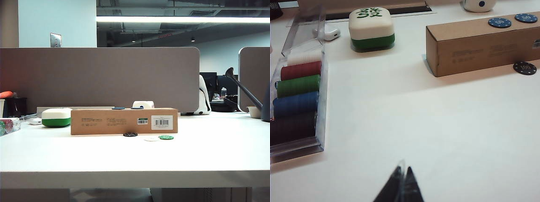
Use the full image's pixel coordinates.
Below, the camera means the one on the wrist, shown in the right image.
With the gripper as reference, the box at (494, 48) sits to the right.
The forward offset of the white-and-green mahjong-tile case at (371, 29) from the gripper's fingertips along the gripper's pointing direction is 0.348 metres.
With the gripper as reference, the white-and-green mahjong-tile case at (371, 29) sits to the left.
